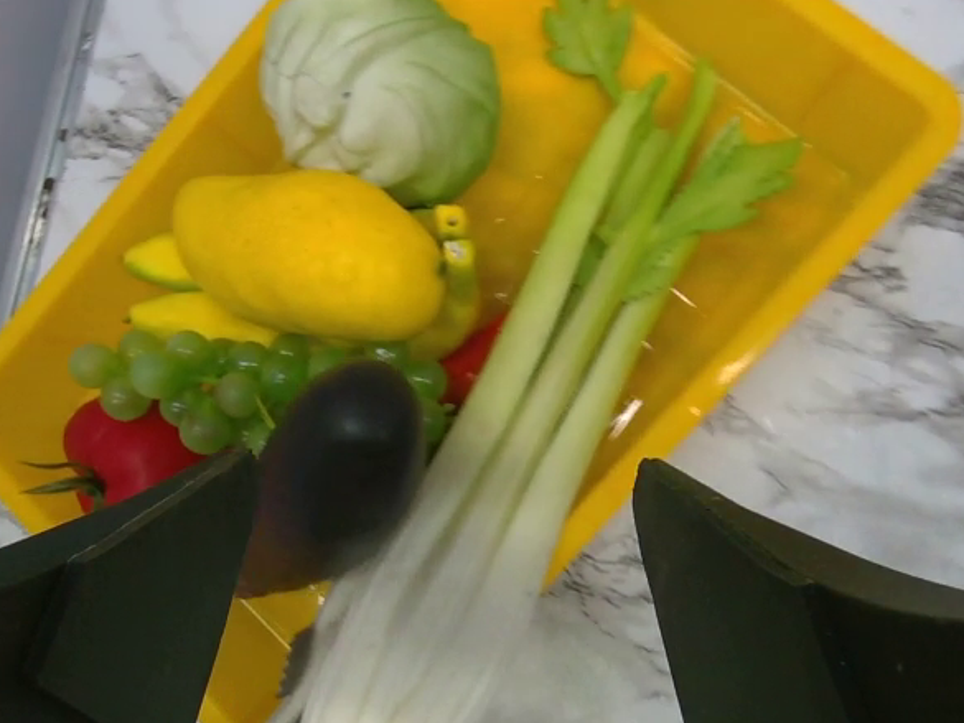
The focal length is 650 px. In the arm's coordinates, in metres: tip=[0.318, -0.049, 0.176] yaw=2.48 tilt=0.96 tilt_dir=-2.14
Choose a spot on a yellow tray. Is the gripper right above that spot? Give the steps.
Yellow tray: pixel (804, 69)
Spot straight below the gripper: (481, 465)
Gap right in the picture ~ 0.128 m
Gap up in the picture ~ 0.155 m
Picture right, in the arm's axes = (cos(yaw), sin(yaw)) = (cos(2.48), sin(2.48)) = (-0.789, 0.614)
Picture up, in the arm's axes = (-sin(yaw), cos(yaw)) = (-0.614, -0.789)
Move = gap right * picture right + gap up * picture up = 0.128 * (-0.789, 0.614) + 0.155 * (-0.614, -0.789) = (-0.196, -0.044) m
New position = tip + move = (0.318, -0.049) + (-0.196, -0.044) = (0.122, -0.093) m
Distance to move = sqrt((-0.196)**2 + (-0.044)**2) = 0.201 m
Lined up (within 0.02 m)? 0.201 >= 0.02, so no
